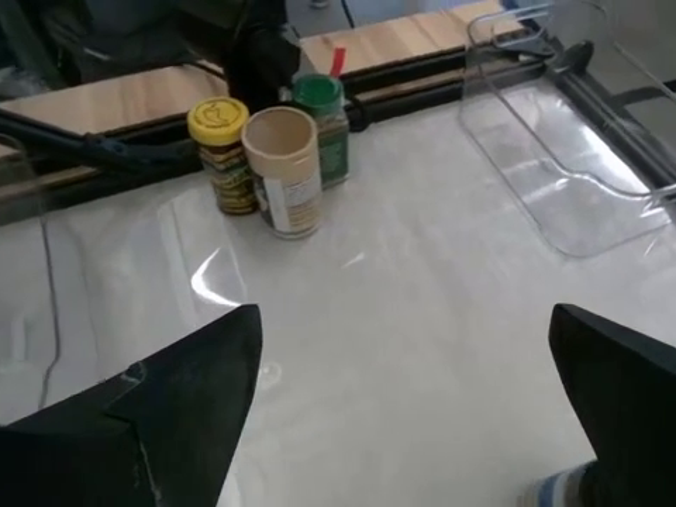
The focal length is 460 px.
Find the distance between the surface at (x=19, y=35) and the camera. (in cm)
134.9
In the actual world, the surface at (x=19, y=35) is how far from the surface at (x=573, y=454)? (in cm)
166.7
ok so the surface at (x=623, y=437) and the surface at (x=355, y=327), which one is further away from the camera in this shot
surface at (x=355, y=327)
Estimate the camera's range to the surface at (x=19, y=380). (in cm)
37.4
